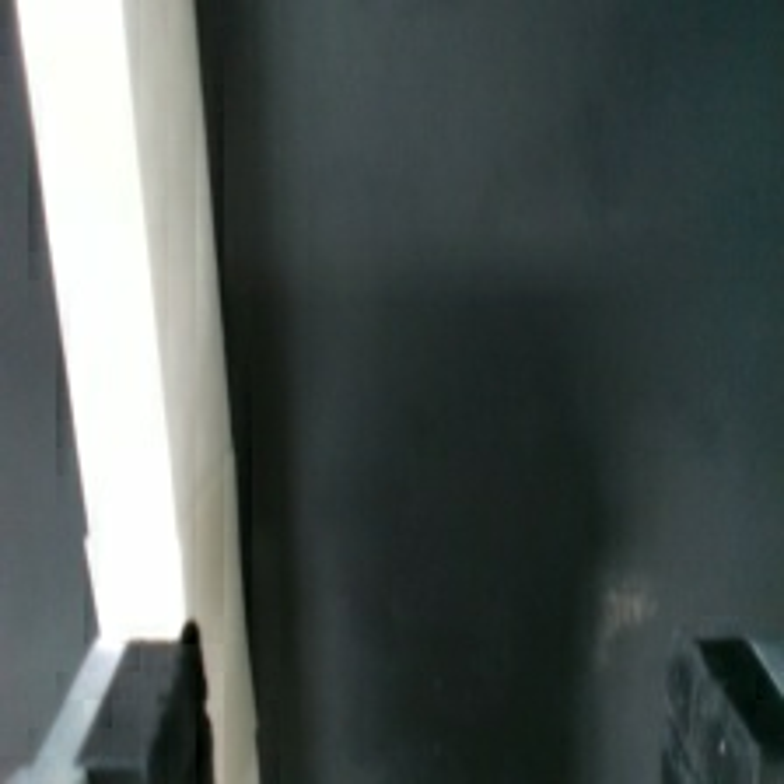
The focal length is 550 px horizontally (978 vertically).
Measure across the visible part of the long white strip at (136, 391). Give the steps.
Real size ~ 3.4 cm
Edges: (73, 398), (222, 382)
Size in the image = sqrt((222 - 73)**2 + (398 - 382)**2) = 150 px
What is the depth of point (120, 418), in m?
0.116
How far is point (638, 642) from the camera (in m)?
0.145
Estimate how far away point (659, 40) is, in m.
0.118
